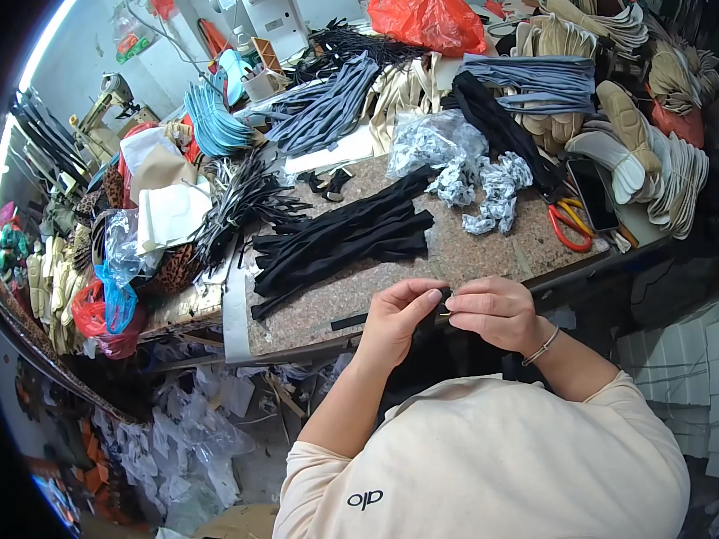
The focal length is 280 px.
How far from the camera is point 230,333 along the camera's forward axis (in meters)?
0.504

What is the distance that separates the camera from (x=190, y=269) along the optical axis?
56.0cm

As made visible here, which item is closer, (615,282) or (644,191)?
(644,191)

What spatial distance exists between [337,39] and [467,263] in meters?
0.768

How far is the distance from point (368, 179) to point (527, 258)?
33.3 centimetres

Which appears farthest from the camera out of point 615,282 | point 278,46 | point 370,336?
point 615,282

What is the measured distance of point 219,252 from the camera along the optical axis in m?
0.549

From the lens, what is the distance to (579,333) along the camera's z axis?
89.9 centimetres

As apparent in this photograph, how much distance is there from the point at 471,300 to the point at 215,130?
0.746m

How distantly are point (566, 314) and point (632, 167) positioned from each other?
79.7cm

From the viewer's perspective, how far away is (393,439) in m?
0.232

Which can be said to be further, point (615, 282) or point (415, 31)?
point (615, 282)

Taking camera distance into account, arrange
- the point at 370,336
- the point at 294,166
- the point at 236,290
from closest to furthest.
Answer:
1. the point at 370,336
2. the point at 236,290
3. the point at 294,166

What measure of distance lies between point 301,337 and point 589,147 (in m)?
0.628

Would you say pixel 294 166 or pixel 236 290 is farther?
pixel 294 166

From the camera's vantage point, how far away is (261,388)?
3.899 feet

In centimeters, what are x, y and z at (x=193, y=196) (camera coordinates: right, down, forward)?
(-43.3, -18.0, 60.2)

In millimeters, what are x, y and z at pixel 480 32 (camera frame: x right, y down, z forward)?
(263, -574, 431)

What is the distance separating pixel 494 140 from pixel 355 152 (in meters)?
0.299

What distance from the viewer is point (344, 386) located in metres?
0.300

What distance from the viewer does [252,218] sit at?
0.549 metres

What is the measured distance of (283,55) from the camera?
71.2cm

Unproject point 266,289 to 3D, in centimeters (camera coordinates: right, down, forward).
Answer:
(-16.6, 3.5, 47.2)
